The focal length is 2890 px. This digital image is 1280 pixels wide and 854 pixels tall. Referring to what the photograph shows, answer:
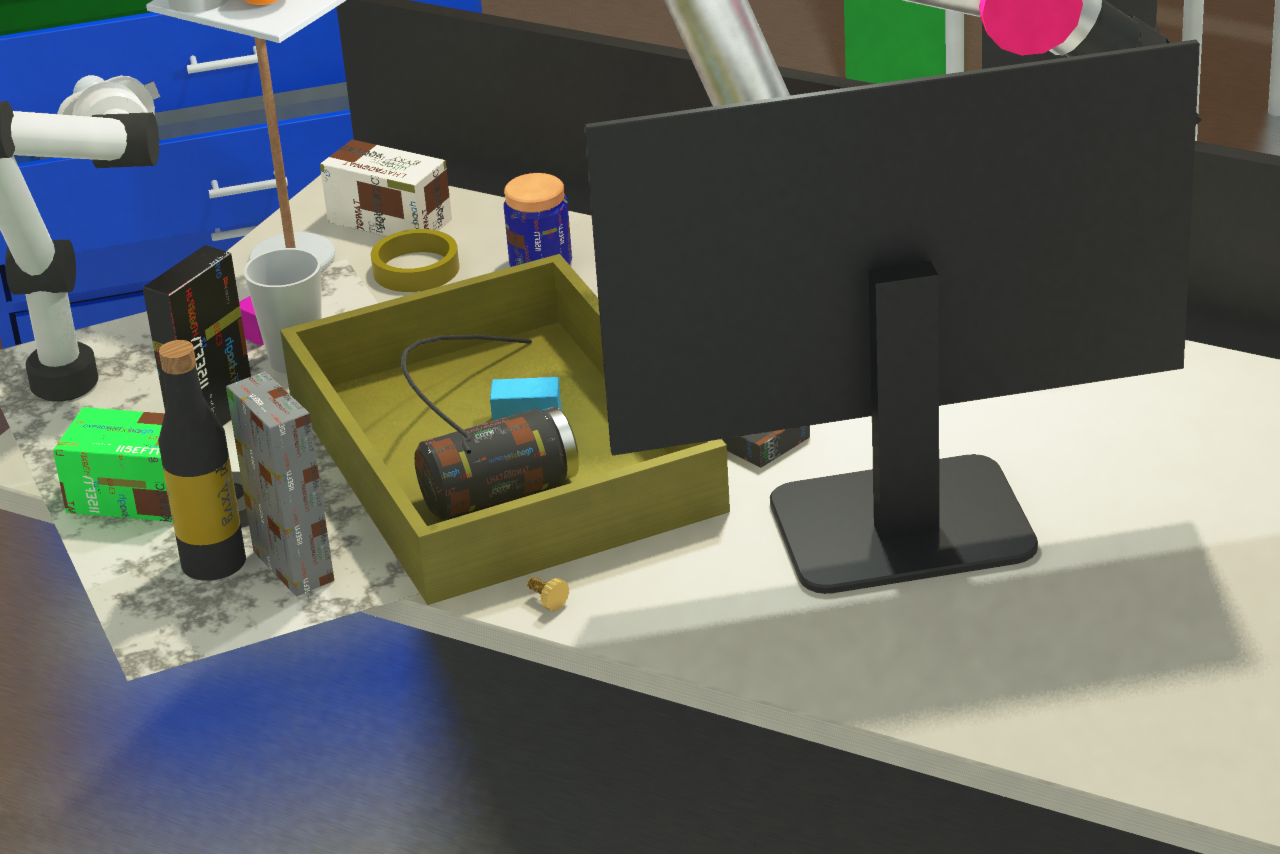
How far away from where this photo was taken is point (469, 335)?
2879mm

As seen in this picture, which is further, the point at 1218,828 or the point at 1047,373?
the point at 1047,373

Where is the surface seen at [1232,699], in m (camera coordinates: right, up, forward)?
(0.494, -0.227, 2.414)

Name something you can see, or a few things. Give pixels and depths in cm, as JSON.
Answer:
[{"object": "box", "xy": [280, 482], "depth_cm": 254.7}, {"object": "bottle", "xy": [197, 472], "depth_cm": 257.9}]

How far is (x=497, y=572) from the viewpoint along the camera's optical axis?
260.6 centimetres

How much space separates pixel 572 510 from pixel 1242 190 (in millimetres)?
753

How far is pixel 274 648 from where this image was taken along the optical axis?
359.2 cm

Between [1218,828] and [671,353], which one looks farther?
[671,353]

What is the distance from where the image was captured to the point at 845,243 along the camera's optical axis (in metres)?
2.47

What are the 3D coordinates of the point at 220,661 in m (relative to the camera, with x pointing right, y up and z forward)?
(-0.519, -0.290, 3.577)

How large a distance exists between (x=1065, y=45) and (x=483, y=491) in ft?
2.36

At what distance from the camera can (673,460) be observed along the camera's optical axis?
8.619 ft

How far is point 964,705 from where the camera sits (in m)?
2.43

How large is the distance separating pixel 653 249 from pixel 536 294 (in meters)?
0.53

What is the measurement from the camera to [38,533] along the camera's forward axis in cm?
383.4

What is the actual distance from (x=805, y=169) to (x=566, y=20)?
8.802ft

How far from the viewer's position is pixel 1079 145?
2.46m

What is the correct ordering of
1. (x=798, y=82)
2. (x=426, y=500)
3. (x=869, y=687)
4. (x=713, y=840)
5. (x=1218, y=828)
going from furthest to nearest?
(x=713, y=840) → (x=798, y=82) → (x=426, y=500) → (x=869, y=687) → (x=1218, y=828)
